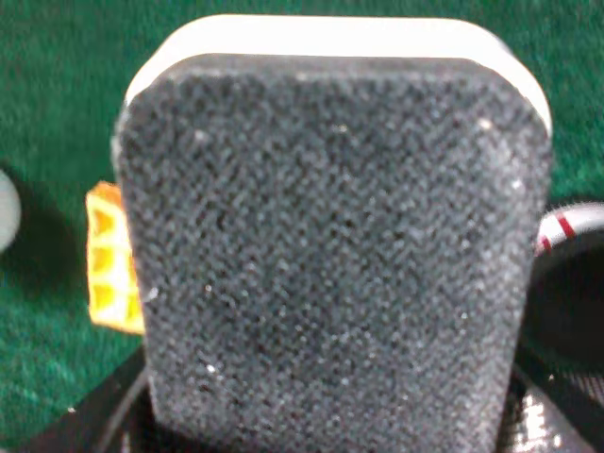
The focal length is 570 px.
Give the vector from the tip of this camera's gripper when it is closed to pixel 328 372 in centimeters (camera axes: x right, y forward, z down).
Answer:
(0.1, -4.9, -1.2)

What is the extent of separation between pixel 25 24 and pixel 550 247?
30.4 cm

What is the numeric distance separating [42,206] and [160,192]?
31.8 centimetres

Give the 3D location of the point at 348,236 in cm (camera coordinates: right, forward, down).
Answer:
(0.5, 6.4, 0.1)

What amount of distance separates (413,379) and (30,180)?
32.9 centimetres

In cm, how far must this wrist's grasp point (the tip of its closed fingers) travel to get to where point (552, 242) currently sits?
19.5

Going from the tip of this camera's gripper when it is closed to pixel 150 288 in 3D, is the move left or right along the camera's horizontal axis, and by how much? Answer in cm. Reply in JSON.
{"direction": "left", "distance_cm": 2.0}

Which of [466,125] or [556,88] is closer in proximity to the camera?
[466,125]

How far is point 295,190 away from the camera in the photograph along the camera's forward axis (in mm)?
62

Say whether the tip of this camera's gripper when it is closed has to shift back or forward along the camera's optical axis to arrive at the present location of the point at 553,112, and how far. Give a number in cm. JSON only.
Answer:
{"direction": "forward", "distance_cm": 16.1}

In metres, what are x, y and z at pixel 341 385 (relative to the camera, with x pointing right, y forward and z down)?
(0.005, 0.072, 0.020)

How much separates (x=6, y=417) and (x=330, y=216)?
40.9cm

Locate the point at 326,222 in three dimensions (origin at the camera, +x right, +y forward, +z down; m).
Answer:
(0.002, 0.063, -0.001)

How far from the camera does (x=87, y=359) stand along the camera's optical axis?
1.197ft

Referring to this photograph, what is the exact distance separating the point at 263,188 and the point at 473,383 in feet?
0.119

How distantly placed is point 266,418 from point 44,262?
1.058 ft

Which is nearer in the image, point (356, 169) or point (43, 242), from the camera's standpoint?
point (356, 169)

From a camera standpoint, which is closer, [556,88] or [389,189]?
[389,189]

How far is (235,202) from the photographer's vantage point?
0.062m

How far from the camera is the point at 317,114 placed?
0.059 m

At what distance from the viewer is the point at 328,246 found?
6.4 cm

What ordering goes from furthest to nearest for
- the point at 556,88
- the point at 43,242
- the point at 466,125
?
the point at 43,242 → the point at 556,88 → the point at 466,125

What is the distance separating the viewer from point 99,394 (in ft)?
0.259

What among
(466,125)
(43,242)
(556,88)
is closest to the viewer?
(466,125)

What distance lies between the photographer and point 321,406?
0.073 m

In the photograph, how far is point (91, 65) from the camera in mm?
321

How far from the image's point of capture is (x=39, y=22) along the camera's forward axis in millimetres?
322
